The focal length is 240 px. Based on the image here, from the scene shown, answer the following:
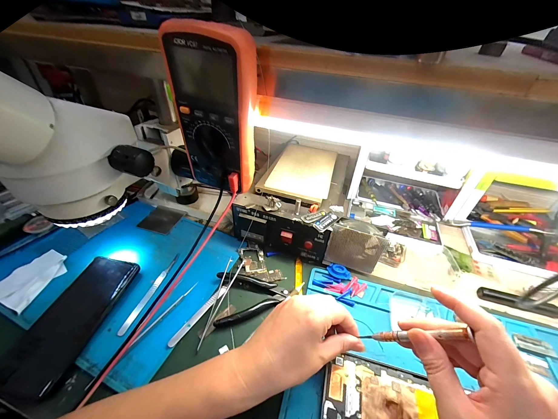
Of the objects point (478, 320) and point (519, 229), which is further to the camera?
point (519, 229)

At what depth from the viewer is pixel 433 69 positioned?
205mm

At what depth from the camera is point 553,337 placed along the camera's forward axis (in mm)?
314

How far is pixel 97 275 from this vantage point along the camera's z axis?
0.345 m

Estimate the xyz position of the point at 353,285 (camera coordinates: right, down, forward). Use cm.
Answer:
(11.3, 11.6, 36.0)

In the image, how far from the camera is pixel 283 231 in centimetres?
37.4

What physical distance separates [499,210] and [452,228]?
0.114m

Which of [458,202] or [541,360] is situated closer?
[541,360]

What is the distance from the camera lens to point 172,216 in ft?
1.560

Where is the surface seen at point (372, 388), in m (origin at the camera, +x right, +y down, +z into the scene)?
(0.104, 0.199, 0.261)

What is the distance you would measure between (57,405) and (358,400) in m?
0.317

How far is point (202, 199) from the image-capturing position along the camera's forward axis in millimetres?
481

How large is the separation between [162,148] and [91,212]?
0.131m

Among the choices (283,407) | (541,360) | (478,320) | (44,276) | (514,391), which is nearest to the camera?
(514,391)

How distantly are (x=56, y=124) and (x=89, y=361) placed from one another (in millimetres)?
264

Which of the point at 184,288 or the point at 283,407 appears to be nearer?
the point at 283,407

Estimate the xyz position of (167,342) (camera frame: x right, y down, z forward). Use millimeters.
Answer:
(-137, 164, 290)

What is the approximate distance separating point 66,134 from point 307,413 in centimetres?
35.7

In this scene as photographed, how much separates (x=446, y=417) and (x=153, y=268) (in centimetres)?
38.5

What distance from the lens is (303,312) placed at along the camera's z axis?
23.5cm

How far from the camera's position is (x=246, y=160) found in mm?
285

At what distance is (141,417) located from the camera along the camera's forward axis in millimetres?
193

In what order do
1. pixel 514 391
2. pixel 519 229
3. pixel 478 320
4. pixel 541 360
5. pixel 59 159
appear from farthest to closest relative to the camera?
pixel 519 229 > pixel 541 360 > pixel 59 159 > pixel 478 320 > pixel 514 391
